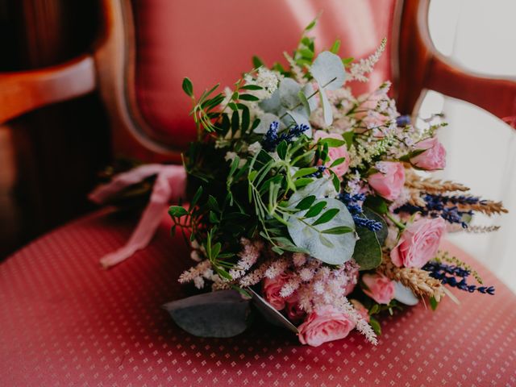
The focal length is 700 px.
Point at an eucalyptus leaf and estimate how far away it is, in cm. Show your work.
Pixel: (211, 314)
Endpoints: (163, 307), (248, 314)
Size in pixels = √((248 - 163)² + (314 - 307)²) = 85 px
True size ≈ 7.2 cm
Depth = focal length · true size / size in pixels = 700 · 7.2 / 85 = 59.3 cm
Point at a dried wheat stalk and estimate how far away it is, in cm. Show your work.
Pixel: (413, 279)
Endpoints: (380, 264), (443, 293)
Size in pixels = √((443 - 380)² + (293 - 264)²) = 69 px
True size ≈ 5.3 cm
Depth = focal length · true size / size in pixels = 700 · 5.3 / 69 = 53.8 cm
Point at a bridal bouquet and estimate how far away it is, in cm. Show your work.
Pixel: (314, 202)
Endpoints: (189, 149), (493, 289)
Size in pixels = √((493 - 189)² + (289 - 149)²) = 335 px
True size ≈ 26.9 cm
Depth = focal length · true size / size in pixels = 700 · 26.9 / 335 = 56.2 cm
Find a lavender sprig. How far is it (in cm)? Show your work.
Pixel: (452, 280)
Endpoints: (424, 265), (493, 293)
Size in pixels = √((493 - 424)² + (293 - 265)²) = 74 px
True size ≈ 6.2 cm
Depth = focal length · true size / size in pixels = 700 · 6.2 / 74 = 58.6 cm
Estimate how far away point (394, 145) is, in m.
0.57
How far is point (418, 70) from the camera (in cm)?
74.5
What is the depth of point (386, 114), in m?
0.59
